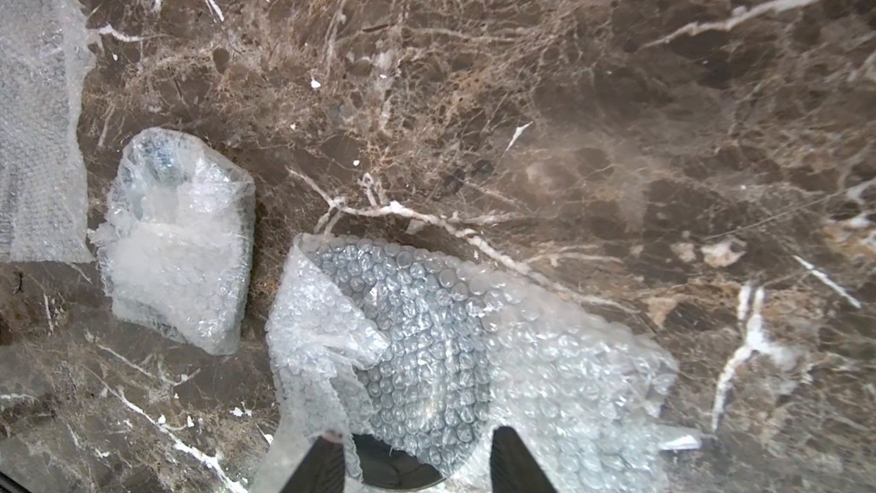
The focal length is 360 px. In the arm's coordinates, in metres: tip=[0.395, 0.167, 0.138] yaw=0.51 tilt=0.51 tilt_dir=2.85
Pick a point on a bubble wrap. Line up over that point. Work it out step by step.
Bubble wrap: pixel (171, 238)
Where the gripper would land: (487, 329)
Error right in the image ~ -0.223 m
Error up in the image ~ 0.034 m
Image right, in the arm's axes = (cos(yaw), sin(yaw)) = (cos(0.51), sin(0.51)) = (0.873, 0.488)
Image up, in the arm's axes = (-sin(yaw), cos(yaw)) = (-0.488, 0.873)
Move = error right * image right + error up * image up = -0.223 * (0.873, 0.488) + 0.034 * (-0.488, 0.873) = (-0.211, -0.079) m
Target = tip + move = (0.395, 0.167) + (-0.211, -0.079) = (0.184, 0.088) m
Length of the move = sqrt((-0.211)**2 + (-0.079)**2) = 0.225 m
Already lined up (within 0.02 m)? 0.225 >= 0.02, so no
